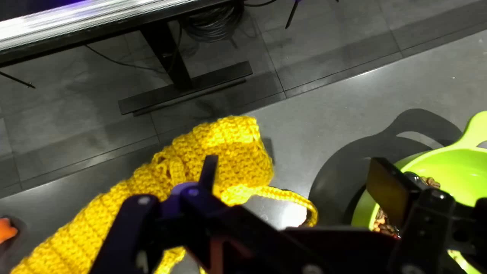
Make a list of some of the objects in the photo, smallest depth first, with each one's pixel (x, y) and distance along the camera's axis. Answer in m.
1. green plastic bowl: [460, 168], 0.289 m
2. black cable coil: [220, 23], 0.633 m

